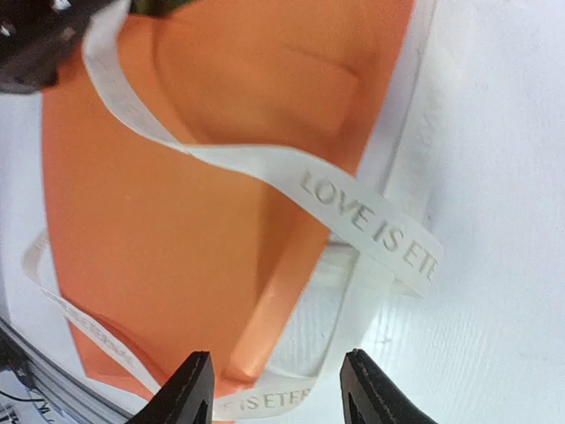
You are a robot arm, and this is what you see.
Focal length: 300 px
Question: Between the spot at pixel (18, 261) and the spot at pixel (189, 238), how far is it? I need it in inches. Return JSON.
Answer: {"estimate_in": 13.8}

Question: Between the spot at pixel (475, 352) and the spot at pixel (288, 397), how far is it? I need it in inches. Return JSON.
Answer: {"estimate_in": 4.8}

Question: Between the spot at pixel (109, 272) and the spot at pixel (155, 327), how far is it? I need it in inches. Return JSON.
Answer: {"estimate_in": 1.9}

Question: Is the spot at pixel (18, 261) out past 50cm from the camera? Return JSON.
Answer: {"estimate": false}

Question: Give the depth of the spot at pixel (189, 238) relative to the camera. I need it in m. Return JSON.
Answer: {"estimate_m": 0.152}

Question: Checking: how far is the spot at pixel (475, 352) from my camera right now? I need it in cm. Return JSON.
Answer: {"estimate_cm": 13.6}

